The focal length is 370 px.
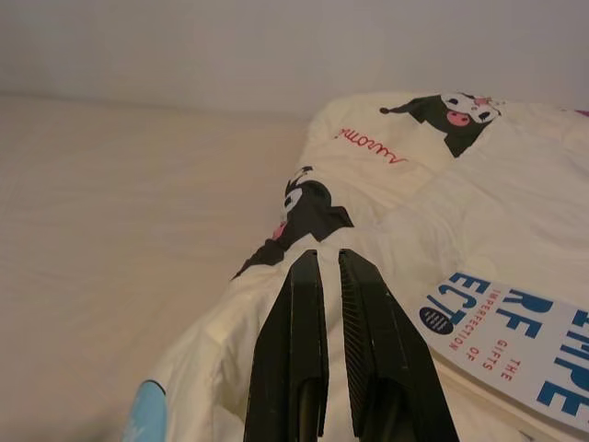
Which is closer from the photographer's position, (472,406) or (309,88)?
(472,406)

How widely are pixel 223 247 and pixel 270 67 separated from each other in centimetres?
48.0

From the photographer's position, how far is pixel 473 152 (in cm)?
55.7

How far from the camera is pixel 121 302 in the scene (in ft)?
1.58

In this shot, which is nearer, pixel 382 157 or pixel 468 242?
pixel 468 242

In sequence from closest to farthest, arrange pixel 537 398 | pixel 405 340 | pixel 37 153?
1. pixel 405 340
2. pixel 537 398
3. pixel 37 153

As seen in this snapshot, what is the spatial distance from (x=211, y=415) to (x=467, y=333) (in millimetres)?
254

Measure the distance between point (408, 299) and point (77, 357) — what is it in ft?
1.20

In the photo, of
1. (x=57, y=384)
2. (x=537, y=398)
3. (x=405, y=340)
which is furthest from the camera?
(x=57, y=384)

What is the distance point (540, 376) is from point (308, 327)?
0.32 meters

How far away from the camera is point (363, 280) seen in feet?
0.29

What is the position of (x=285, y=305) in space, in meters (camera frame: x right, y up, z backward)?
(-0.001, -0.020, -0.082)

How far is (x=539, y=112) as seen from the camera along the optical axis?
2.148 feet

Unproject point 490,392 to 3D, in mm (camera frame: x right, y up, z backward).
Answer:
(161, -144, -303)

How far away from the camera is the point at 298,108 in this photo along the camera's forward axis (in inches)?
34.76

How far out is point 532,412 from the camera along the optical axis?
0.28m

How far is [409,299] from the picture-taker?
384 mm

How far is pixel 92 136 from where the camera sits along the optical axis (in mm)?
863

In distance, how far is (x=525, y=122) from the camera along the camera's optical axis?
2.022ft

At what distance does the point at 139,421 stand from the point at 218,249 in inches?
13.61

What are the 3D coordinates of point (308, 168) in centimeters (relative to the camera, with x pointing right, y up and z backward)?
(2.5, 7.0, -56.9)

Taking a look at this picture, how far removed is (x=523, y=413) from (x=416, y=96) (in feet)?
1.88

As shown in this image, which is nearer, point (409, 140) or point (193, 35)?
point (409, 140)
